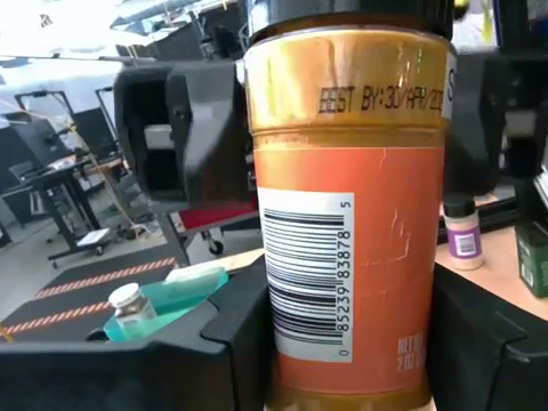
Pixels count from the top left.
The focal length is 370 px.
Estimate depth: the amber spice jar at (353,228). About 7 cm.
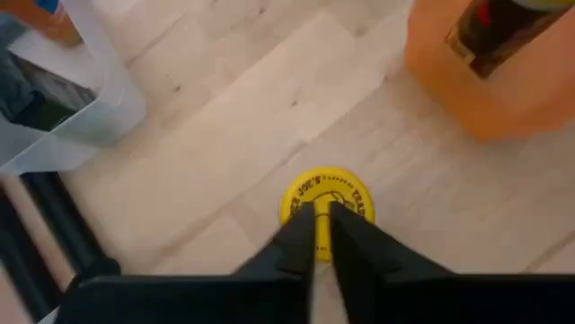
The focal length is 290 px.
Estimate depth: the spot at (196,27). About 29 cm.
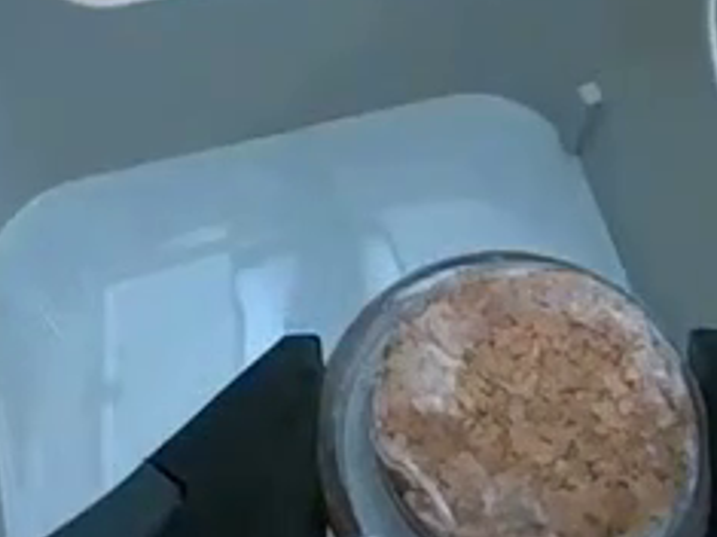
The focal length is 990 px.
Estimate depth: the spot at (22,239). About 20 cm.
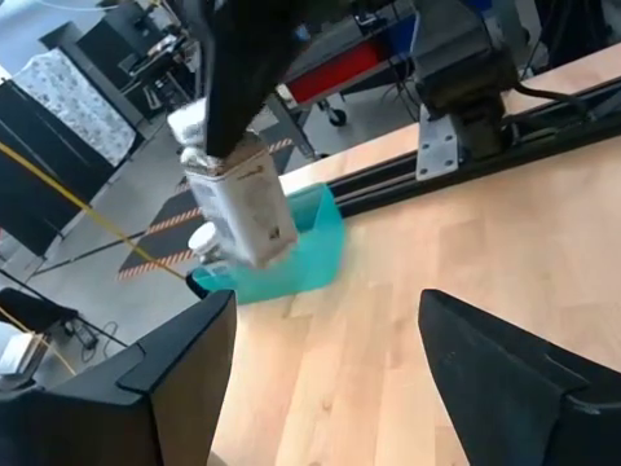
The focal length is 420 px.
Estimate depth: the spot at (302,114). About 240 cm.
